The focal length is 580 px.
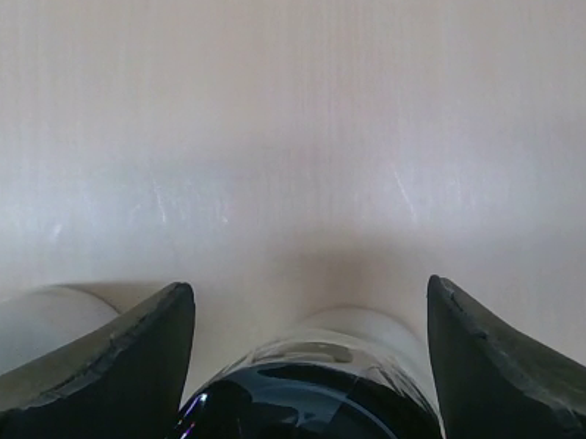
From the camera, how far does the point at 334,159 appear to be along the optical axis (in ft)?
0.703

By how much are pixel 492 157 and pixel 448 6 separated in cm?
5.8

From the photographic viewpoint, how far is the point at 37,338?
0.536 ft

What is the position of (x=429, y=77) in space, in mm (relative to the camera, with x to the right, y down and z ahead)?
(50, -53, 211)

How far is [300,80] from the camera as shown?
214 millimetres

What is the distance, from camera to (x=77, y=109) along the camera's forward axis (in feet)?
0.722

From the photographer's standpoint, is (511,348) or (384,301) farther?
(384,301)

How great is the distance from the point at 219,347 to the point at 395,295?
0.225 feet

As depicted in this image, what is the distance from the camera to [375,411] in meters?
0.108

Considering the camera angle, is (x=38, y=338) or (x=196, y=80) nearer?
(x=38, y=338)

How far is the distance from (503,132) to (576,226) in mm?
45

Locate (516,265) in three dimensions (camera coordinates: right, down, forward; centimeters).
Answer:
(8.3, 1.7, 21.1)

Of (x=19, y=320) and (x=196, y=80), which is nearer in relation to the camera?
(x=19, y=320)

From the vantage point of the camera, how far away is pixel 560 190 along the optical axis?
0.687ft

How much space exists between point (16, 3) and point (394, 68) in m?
0.142

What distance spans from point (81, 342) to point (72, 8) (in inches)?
6.28

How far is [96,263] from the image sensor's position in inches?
8.71

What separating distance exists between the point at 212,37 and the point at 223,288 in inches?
3.67

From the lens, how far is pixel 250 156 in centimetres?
21.6

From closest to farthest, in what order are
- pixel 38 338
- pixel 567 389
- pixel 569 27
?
pixel 567 389, pixel 38 338, pixel 569 27

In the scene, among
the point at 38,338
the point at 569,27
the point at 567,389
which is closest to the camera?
the point at 567,389

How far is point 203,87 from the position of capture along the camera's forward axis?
8.53 inches

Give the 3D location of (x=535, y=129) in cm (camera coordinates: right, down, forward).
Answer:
(9.0, -3.3, 20.9)
